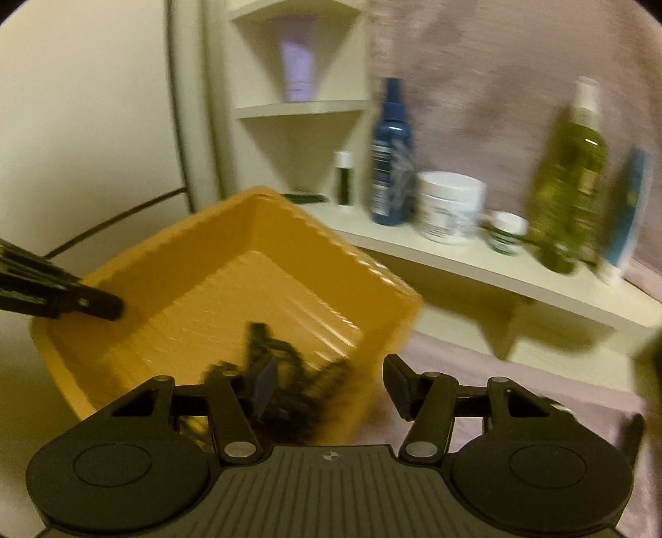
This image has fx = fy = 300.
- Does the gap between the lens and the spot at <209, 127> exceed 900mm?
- No.
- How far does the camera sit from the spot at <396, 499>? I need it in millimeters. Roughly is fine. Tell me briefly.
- 42mm or so.
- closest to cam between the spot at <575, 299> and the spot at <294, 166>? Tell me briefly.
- Should be the spot at <575, 299>.
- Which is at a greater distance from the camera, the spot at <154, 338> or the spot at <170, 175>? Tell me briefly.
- The spot at <170, 175> is deeper.
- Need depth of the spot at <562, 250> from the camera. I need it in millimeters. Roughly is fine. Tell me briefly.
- The camera is 216mm from the spot at <562, 250>.
